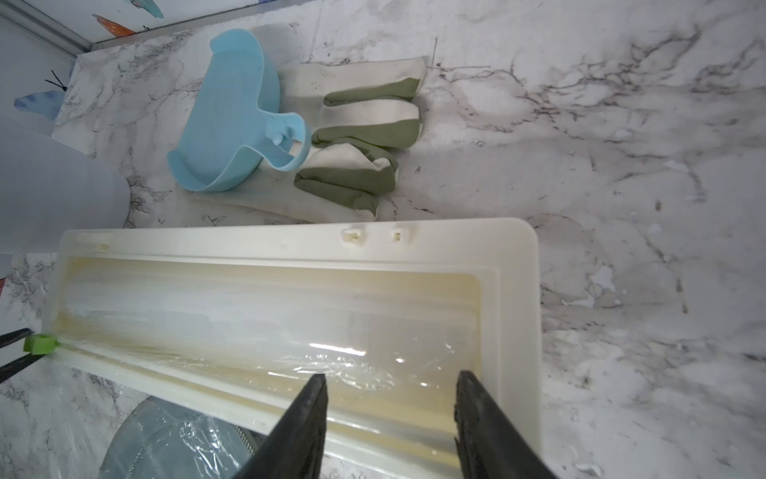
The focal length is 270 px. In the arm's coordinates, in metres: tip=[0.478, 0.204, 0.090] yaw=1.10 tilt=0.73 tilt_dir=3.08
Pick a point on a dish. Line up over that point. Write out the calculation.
Dish: pixel (224, 124)
Where the gripper would land: (429, 347)
Offset right in the image ≈ -0.199 m
Offset up in the image ≈ 0.184 m
Image right, in the arm's axes = (cos(yaw), sin(yaw)) = (cos(1.10), sin(1.10)) = (0.454, 0.891)
Image up, in the arm's axes = (-sin(yaw), cos(yaw)) = (-0.891, 0.454)
Move = offset right · image right + offset up · image up = -0.199 · (0.454, 0.891) + 0.184 · (-0.891, 0.454) = (-0.254, -0.094) m
Goal = tip + move = (0.478, 0.204) + (-0.254, -0.094) = (0.224, 0.110) m
Distance to move = √((-0.254)² + (-0.094)²) = 0.271 m
Lined up to begin with (within 0.02 m)? 0.271 ≥ 0.02, so no
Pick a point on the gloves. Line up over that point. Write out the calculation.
Gloves: pixel (364, 136)
Where the gripper would land: (429, 347)
Offset right in the image ≈ -0.045 m
Offset up in the image ≈ 0.141 m
Image right, in the arm's axes = (cos(yaw), sin(yaw)) = (cos(1.10), sin(1.10)) = (0.454, 0.891)
Image up, in the arm's axes = (-sin(yaw), cos(yaw)) = (-0.891, 0.454)
Move = offset right · image right + offset up · image up = -0.045 · (0.454, 0.891) + 0.141 · (-0.891, 0.454) = (-0.146, 0.024) m
Goal = tip + move = (0.478, 0.204) + (-0.146, 0.024) = (0.332, 0.228) m
Distance to move = √((-0.146)² + 0.024²) = 0.148 m
Lined up to begin with (within 0.02 m)? 0.148 ≥ 0.02, so no
